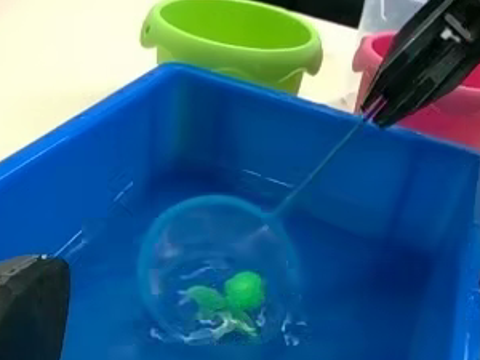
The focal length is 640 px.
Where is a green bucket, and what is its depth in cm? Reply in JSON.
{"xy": [245, 28], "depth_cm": 48.1}
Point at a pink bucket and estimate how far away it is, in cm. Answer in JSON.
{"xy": [469, 116], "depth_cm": 38.5}
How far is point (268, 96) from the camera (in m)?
0.357
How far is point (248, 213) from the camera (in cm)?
31.0
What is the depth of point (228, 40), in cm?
48.0
